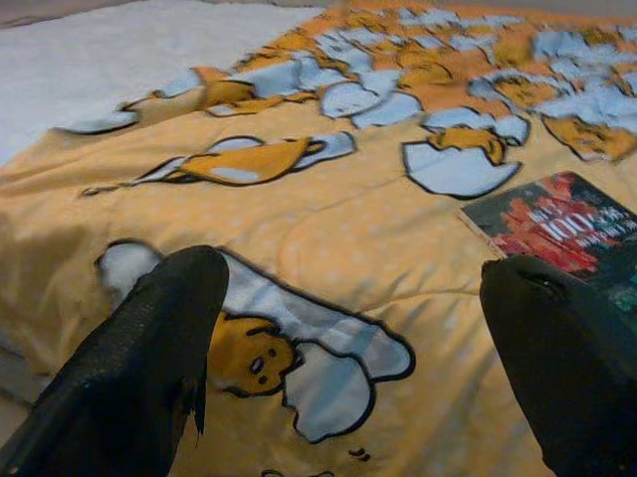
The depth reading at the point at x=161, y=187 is 43.8 centimeters.
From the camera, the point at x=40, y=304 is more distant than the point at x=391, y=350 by 13.8 centimeters.
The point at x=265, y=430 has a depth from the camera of 41.7 centimeters.
